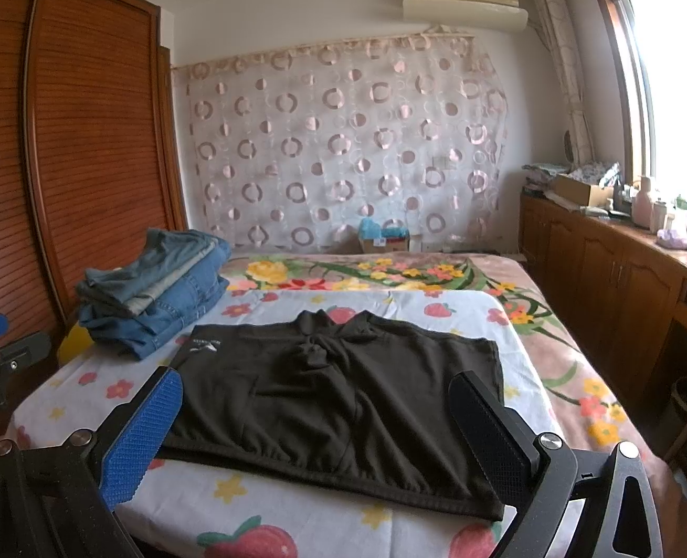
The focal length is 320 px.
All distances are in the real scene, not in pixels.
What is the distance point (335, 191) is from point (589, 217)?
1.594m

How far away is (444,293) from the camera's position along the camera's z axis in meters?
0.561

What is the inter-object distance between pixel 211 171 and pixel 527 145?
2.285 meters

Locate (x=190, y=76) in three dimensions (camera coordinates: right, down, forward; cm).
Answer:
(-110.3, -151.5, 186.1)

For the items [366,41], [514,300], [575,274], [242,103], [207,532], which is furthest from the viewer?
[242,103]

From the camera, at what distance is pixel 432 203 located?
209.4 centimetres

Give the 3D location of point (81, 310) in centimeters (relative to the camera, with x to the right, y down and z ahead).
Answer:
(-40.0, 5.0, 37.7)

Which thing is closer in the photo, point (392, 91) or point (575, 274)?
point (575, 274)

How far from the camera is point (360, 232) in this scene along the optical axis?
85.47 inches

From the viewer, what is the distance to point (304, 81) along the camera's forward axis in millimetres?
1862

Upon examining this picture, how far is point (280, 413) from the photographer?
311mm

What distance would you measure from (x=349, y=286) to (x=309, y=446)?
41.49 inches

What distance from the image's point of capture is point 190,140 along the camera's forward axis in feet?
6.718

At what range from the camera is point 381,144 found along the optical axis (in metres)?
1.997

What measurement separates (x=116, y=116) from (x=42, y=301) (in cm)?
73.3

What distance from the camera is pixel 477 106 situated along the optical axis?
5.926 feet

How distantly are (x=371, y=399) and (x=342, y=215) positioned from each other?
196.5 cm

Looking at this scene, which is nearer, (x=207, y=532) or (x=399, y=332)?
(x=207, y=532)

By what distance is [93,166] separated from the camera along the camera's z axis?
2.688ft

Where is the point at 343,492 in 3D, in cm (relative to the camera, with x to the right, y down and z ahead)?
(0.4, 17.5, 22.5)

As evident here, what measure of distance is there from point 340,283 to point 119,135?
1.092 m

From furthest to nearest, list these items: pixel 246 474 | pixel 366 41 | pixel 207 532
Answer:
1. pixel 366 41
2. pixel 246 474
3. pixel 207 532

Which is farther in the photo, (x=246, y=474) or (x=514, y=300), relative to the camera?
(x=514, y=300)
